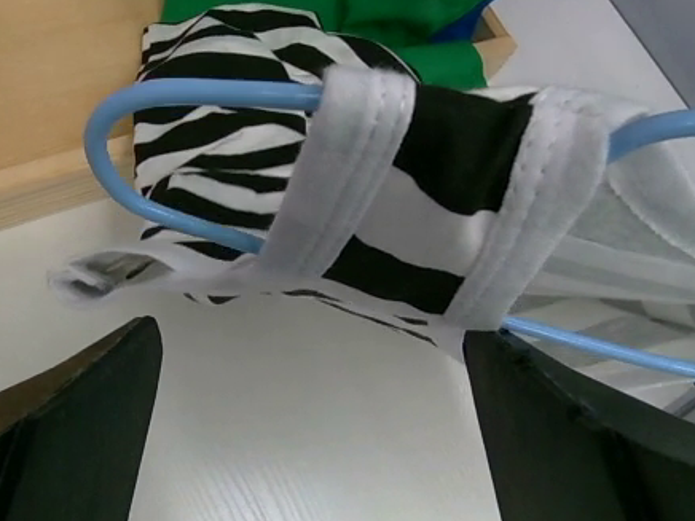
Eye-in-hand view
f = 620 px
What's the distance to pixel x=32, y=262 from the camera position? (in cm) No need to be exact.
About 42 centimeters.
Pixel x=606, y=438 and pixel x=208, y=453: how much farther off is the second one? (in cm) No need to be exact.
About 32 centimeters.
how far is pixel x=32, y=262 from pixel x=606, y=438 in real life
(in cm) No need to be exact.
About 42 centimeters.
